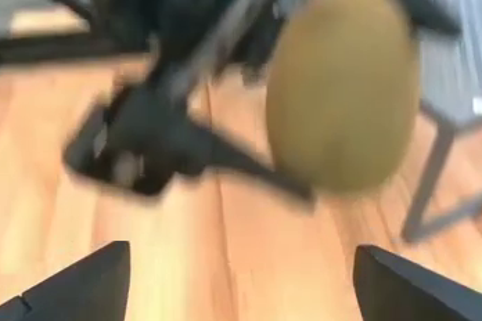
Alignment to the yellow-orange oval fruit, two components please: lateral and vertical.
Answer:
Right by 3.2 centimetres and up by 3.7 centimetres
how far ahead of the gripper tips is the yellow-orange oval fruit along its axis
Answer:
4.8 centimetres
